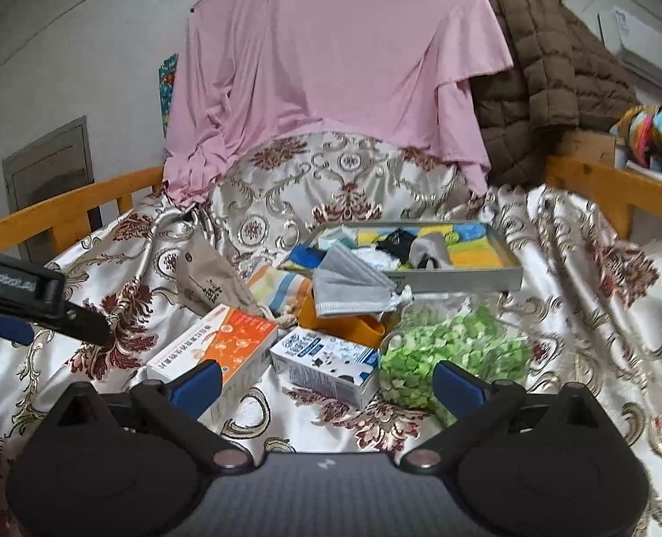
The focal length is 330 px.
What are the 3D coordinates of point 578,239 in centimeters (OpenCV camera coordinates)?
(39.9, -5.3, 42.0)

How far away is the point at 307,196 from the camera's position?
72.3 centimetres

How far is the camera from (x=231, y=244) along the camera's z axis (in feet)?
2.076

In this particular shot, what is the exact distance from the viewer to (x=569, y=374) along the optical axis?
0.240m

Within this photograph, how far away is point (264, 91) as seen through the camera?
3.551 feet

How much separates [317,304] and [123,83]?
1.530m

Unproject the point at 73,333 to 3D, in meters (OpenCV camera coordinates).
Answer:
(-0.124, 0.030, 0.121)

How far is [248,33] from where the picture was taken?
1008mm

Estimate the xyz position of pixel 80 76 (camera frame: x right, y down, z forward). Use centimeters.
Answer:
(-125.8, -99.5, 108.2)

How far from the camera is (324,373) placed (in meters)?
0.297

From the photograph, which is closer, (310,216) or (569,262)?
(569,262)

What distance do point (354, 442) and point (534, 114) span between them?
79.8cm

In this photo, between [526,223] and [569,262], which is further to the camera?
[526,223]

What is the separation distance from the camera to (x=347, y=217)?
711 millimetres

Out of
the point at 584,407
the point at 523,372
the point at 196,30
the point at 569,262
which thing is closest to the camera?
the point at 584,407

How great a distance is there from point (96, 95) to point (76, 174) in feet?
1.392

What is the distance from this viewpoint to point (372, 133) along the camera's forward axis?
1058 millimetres

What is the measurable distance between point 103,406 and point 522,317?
16.38 inches

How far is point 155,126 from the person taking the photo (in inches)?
47.42

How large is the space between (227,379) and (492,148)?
84.2cm

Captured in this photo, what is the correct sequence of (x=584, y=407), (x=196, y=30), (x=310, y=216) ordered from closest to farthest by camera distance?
(x=584, y=407)
(x=310, y=216)
(x=196, y=30)

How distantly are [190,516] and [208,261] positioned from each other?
379 millimetres

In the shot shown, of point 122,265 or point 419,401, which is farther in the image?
point 122,265
